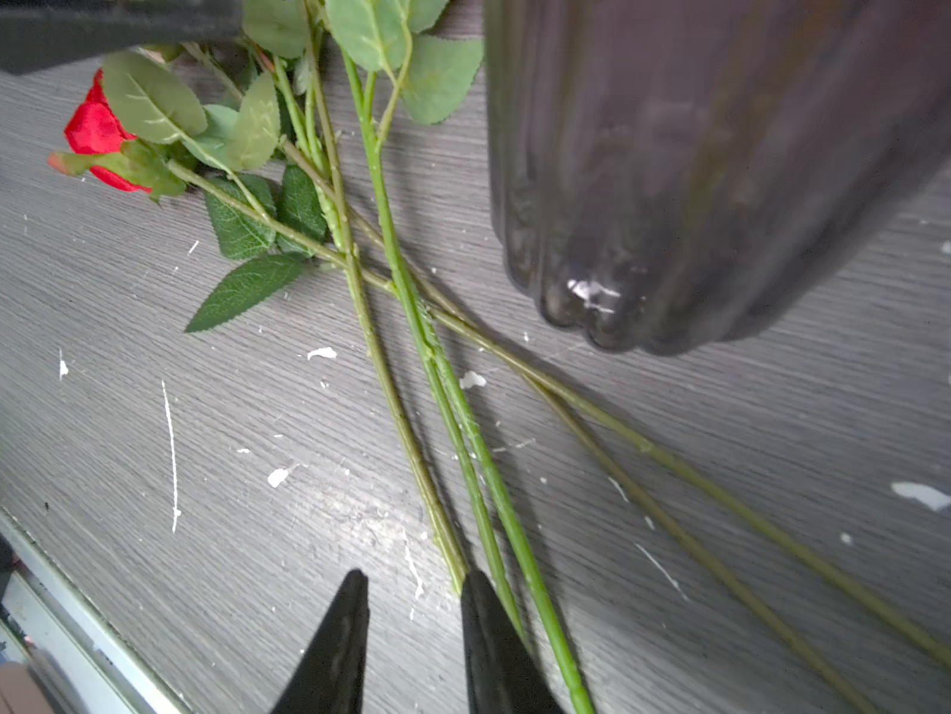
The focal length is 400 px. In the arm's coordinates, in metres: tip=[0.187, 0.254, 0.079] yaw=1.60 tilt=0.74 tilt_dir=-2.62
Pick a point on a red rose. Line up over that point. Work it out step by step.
Red rose: pixel (95, 135)
Going straight down, the gripper lands at: (484, 528)
Offset right in the picture ≈ -0.185 m
Offset up in the picture ≈ 0.178 m
Picture right, in the arm's axes = (cos(yaw), sin(yaw)) = (cos(1.60), sin(1.60)) = (-0.029, 1.000)
Picture up, in the arm's axes = (-sin(yaw), cos(yaw)) = (-1.000, -0.029)
Move = offset right * picture right + offset up * picture up = -0.185 * (-0.029, 1.000) + 0.178 * (-1.000, -0.029) = (-0.173, -0.190) m
Target = tip + move = (0.187, 0.254) + (-0.173, -0.190) = (0.014, 0.064) m
Distance to move = sqrt((-0.173)^2 + (-0.190)^2) = 0.257 m
Lined up to begin with (within 0.02 m)? 0.257 >= 0.02, so no
